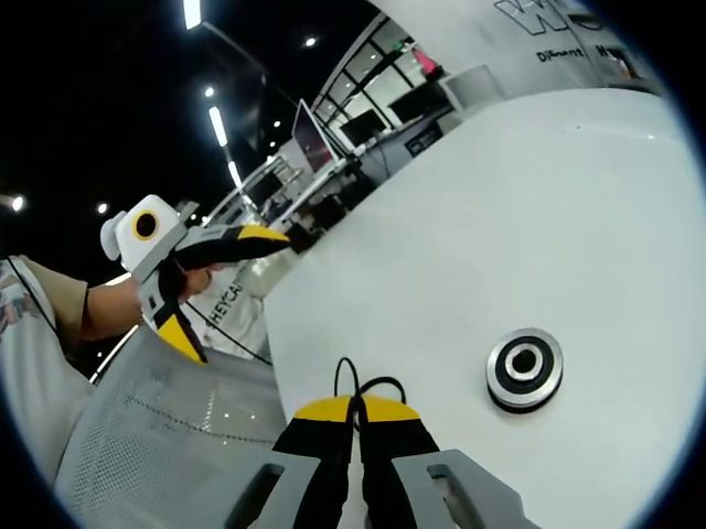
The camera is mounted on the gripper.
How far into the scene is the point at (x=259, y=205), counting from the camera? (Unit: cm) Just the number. 315.4
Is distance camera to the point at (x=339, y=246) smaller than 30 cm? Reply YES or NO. NO
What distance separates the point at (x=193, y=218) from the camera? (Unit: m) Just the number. 3.731
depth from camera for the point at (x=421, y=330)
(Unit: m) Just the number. 0.174
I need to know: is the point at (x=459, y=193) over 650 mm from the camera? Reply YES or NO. NO
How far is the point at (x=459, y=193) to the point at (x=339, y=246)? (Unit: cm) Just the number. 24.2
